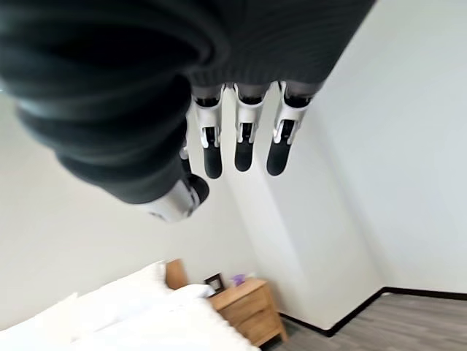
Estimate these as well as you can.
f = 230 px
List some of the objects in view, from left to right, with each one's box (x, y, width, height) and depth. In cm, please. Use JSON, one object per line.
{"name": "white pillow", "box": [74, 261, 98, 78], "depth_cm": 117.6}
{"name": "wooden headboard", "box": [166, 259, 22, 31], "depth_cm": 174.2}
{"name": "wooden nightstand", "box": [209, 279, 78, 67], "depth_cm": 150.4}
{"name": "purple object", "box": [232, 274, 14, 13], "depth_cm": 180.0}

